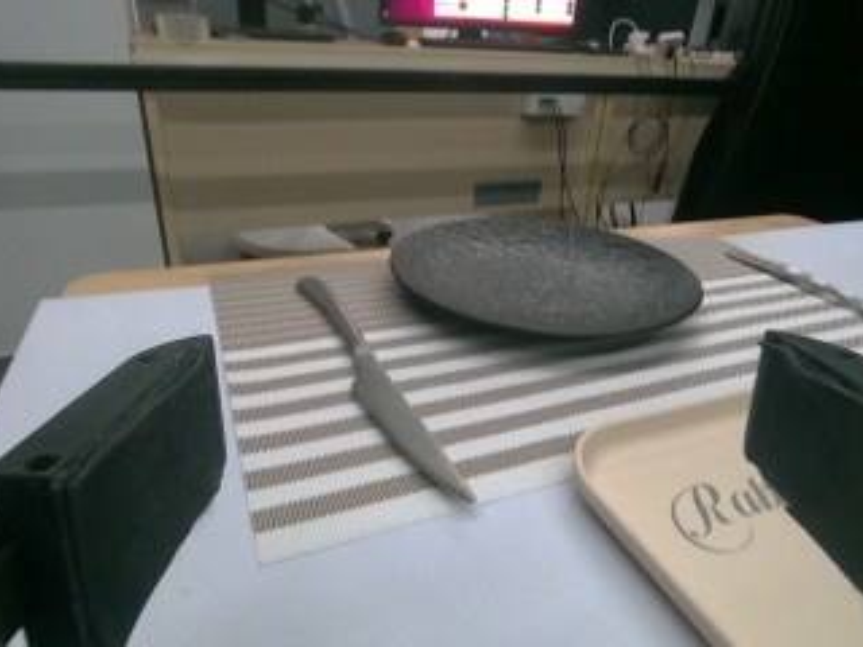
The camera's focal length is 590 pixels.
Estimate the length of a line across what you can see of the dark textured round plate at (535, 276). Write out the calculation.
Physical size ≈ 19.9 cm
Opposite edges: (391, 256), (701, 297)
Apparent size = √((701 - 391)² + (297 - 256)²) = 313 px
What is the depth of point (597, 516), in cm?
21.3
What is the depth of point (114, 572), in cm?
6.4
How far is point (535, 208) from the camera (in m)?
1.675
